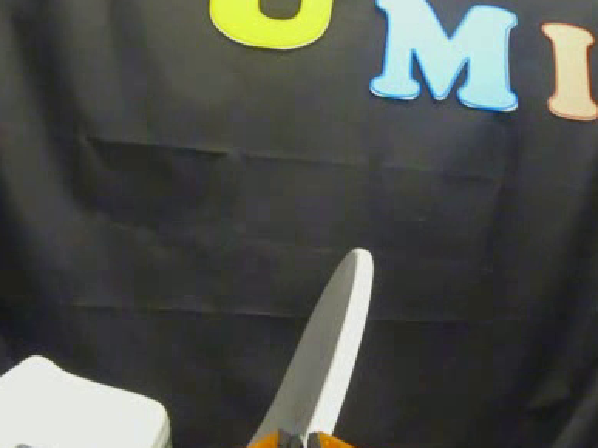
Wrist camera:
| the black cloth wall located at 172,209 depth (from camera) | 1.08 m. |
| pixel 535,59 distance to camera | 1.17 m. |
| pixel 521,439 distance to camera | 1.21 m. |
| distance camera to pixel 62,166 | 1.02 m. |
